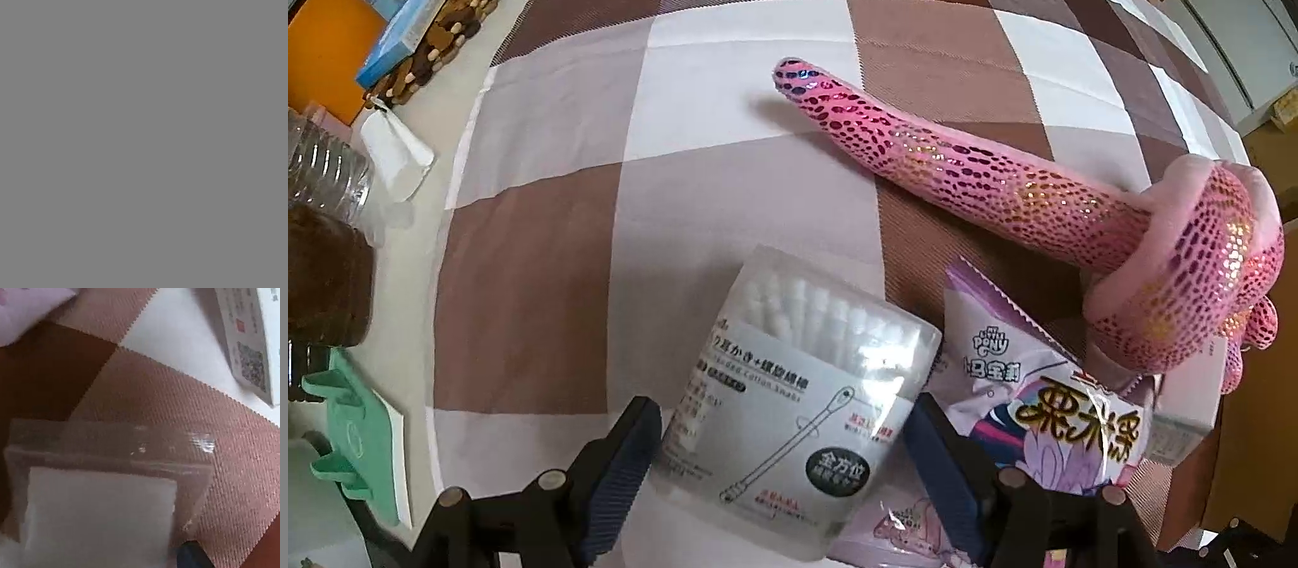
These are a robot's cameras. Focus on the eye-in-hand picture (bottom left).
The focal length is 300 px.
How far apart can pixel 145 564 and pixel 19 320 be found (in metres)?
0.12

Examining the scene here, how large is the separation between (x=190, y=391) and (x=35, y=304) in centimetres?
7.5

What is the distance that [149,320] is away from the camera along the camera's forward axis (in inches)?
5.11

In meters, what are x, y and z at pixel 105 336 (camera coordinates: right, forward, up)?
(-0.014, 0.129, 0.041)

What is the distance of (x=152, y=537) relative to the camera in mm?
120

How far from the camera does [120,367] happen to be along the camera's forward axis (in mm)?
128

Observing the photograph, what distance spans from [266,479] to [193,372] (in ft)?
0.19

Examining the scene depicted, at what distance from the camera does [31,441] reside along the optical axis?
12.5 cm

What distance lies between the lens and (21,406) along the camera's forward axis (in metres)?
0.13

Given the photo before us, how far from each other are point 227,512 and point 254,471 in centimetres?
2.2

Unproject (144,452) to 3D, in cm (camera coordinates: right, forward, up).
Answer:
(0.2, 12.7, -1.0)

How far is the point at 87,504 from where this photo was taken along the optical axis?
0.12 metres

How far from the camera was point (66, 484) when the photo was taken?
0.12 metres

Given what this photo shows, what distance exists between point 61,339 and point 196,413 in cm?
6.8

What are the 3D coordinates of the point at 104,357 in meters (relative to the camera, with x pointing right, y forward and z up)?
(-0.015, 0.128, 0.031)

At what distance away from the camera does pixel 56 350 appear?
12.8 cm

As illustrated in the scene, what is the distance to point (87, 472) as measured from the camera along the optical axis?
0.12 metres

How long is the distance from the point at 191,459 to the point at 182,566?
4.5 cm
